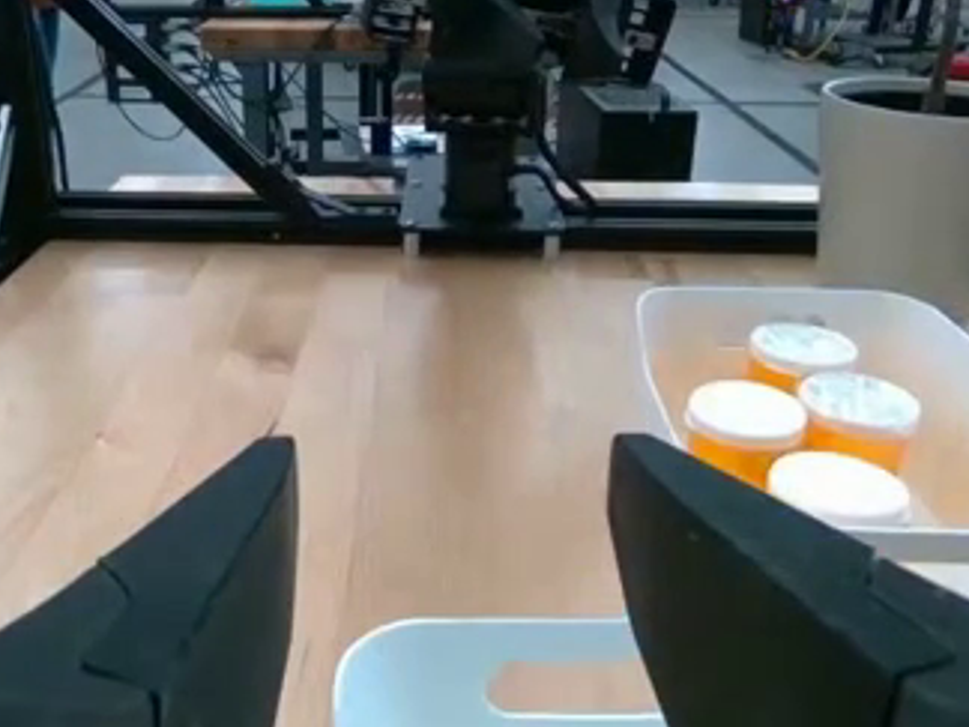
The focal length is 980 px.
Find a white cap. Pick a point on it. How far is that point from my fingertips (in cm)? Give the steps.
Where the fingertips would meet: pixel (477, 476), depth ≈ 10.9 cm
White cap: pixel (746, 414), depth ≈ 38.2 cm
Ahead = object depth - fingertip depth = 38.2 - 10.9 = 27.3 cm
Right of the fingertips ≈ 13.2 cm
Down from the fingertips ≈ 2.2 cm
Total distance = sqrt(ahead^2 + right^2 + down^2) = sqrt(27.3^2 + 13.2^2 + 2.2^2) = 30.4 cm
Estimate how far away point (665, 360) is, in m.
0.469
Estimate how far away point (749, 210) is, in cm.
78.5
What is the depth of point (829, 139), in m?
0.638
